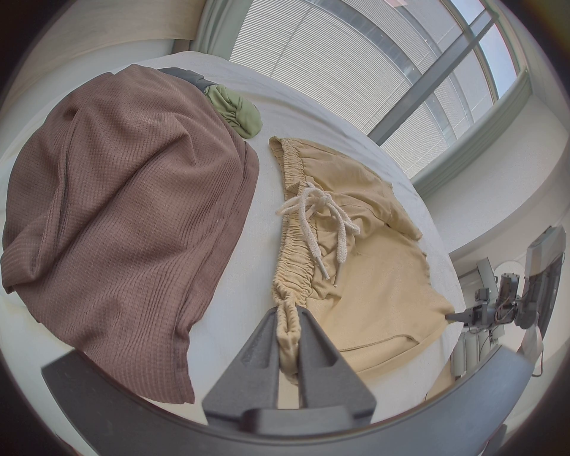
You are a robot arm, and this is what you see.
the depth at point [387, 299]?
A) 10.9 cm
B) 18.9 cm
B) 18.9 cm
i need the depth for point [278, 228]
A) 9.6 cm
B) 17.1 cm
B) 17.1 cm
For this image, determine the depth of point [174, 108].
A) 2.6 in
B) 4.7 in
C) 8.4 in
B) 4.7 in
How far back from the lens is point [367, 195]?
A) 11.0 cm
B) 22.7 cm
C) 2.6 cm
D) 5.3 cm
B) 22.7 cm
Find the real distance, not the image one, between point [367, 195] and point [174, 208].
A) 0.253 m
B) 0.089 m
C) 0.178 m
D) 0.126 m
A) 0.253 m
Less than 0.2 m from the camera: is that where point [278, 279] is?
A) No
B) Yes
B) Yes
